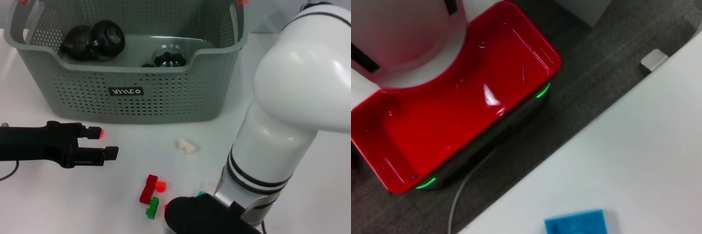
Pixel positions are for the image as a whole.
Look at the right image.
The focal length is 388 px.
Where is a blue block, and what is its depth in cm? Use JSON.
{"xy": [577, 223], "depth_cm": 20.7}
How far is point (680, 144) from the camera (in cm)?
22.1
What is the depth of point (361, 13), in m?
0.444
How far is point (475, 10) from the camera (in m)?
0.751
